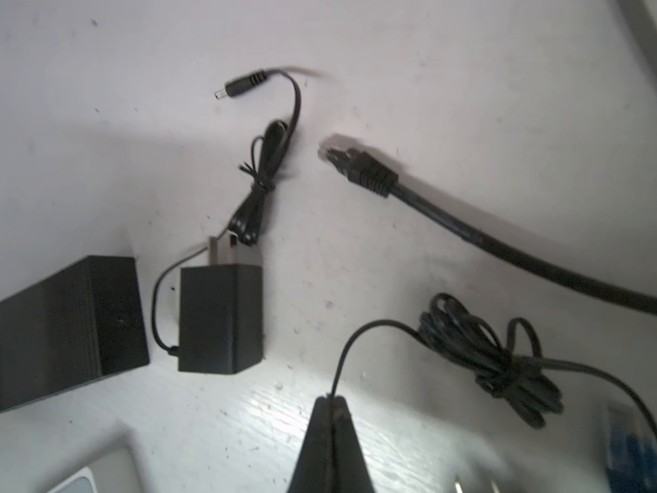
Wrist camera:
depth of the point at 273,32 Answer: The z-distance from the camera to the point at 273,32 is 0.176m.
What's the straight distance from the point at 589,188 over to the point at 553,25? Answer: The point at 589,188 and the point at 553,25 are 0.071m apart.
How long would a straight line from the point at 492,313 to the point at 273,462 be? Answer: Between the point at 492,313 and the point at 273,462, the distance is 0.127m.
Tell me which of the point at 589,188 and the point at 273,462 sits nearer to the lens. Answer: Comparing the point at 589,188 with the point at 273,462, the nearer to the camera is the point at 589,188.
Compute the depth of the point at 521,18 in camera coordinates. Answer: The point at 521,18 has a depth from the camera of 0.132m.
